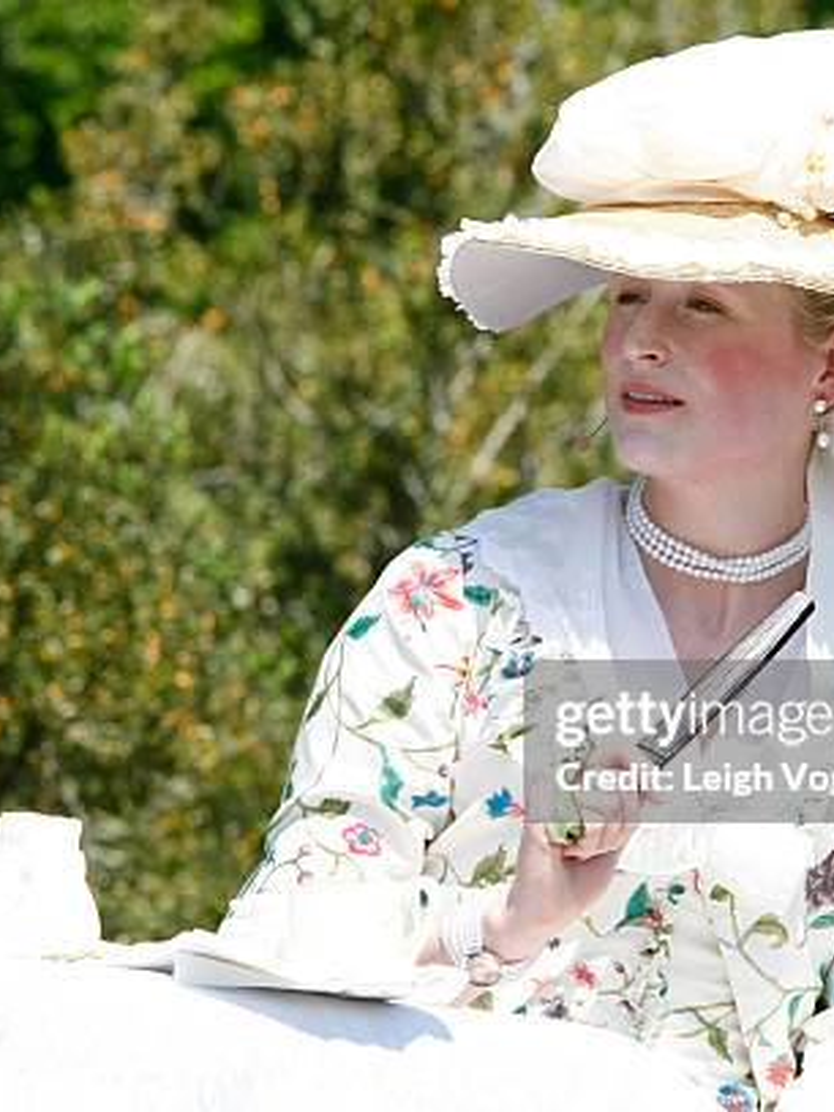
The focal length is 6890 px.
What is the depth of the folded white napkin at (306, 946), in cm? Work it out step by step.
Opposite edges: (195, 947), (416, 959)
Physical span ≈ 18.2 cm
Apparent span = √((416 − 195)² + (959 − 947)²) = 221 px
Depth = focal length × physical span / apparent span = 6890 × 18.2 / 221 = 567.4 cm
